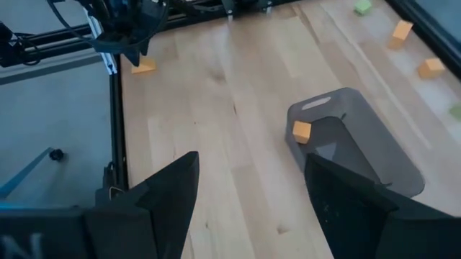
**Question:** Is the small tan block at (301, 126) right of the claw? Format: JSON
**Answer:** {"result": true}

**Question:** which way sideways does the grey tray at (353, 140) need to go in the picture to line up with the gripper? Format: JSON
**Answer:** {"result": "left"}

